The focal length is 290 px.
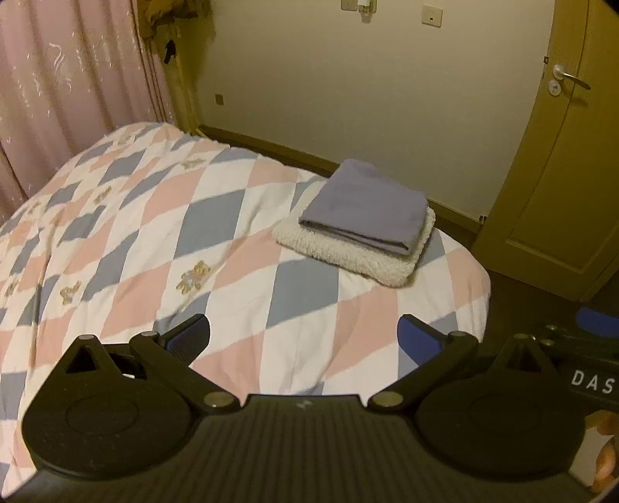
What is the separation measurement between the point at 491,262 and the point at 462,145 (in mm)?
598

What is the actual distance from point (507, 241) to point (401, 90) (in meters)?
0.879

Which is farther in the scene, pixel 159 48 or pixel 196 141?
pixel 159 48

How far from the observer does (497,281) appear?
1.224 meters

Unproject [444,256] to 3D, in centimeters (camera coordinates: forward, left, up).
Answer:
(58.7, -30.9, -1.7)

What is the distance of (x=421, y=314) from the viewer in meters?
0.483

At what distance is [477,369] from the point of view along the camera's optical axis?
7.4 centimetres

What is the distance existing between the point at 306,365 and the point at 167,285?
0.326 m

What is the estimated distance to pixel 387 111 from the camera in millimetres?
1321

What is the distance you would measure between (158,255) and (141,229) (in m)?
0.096

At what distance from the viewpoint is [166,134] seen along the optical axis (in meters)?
0.955

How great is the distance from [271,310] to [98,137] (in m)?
1.677

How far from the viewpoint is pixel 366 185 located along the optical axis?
588 millimetres

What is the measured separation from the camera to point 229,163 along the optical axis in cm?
74.7

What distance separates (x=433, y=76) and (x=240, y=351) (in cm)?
132.8

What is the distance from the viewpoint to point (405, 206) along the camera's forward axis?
552 millimetres

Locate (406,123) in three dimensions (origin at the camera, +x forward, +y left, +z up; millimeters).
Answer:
(1309, -516, 635)

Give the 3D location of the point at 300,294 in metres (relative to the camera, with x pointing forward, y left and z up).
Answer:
(0.533, 0.007, -0.085)

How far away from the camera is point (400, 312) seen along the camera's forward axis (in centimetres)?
49.4

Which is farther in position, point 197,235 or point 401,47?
point 401,47

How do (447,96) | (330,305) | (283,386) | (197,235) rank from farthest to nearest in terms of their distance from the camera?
(447,96)
(197,235)
(330,305)
(283,386)

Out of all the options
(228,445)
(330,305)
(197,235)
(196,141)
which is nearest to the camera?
(228,445)

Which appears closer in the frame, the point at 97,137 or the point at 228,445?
the point at 228,445
